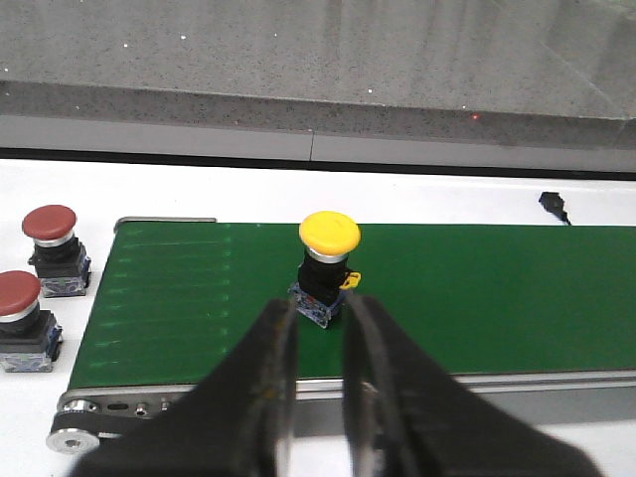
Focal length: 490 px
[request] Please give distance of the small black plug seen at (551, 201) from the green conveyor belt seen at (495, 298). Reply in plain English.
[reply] Roughly 11 in in a straight line.
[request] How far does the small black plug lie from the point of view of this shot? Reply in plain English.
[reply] The camera is 23 in from the small black plug.
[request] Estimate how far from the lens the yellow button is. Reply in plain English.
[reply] Somewhere near 12 in.
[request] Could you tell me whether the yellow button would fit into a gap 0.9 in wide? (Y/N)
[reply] N
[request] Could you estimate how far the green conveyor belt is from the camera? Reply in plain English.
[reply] I'd estimate 15 in.
